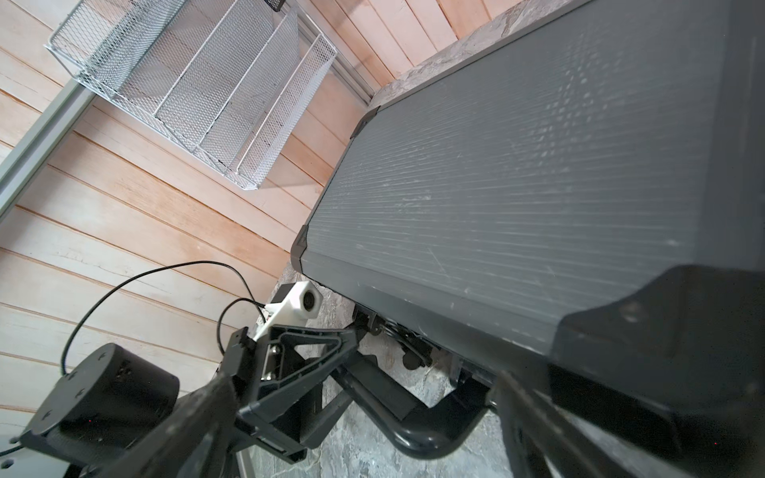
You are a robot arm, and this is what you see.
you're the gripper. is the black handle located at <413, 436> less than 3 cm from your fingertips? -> No.
